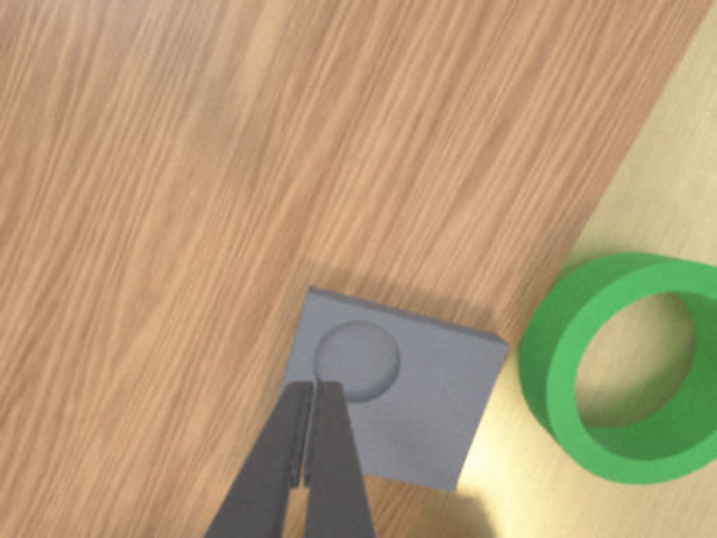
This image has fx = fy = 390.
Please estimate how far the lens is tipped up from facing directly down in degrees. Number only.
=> 12
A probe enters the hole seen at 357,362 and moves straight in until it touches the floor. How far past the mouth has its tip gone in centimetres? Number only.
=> 0.4
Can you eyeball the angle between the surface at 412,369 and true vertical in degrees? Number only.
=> 90
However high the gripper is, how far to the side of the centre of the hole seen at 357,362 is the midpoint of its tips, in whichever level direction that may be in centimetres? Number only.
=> 2.1
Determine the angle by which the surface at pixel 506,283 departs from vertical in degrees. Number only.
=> 90
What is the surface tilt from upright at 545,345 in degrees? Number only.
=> 0
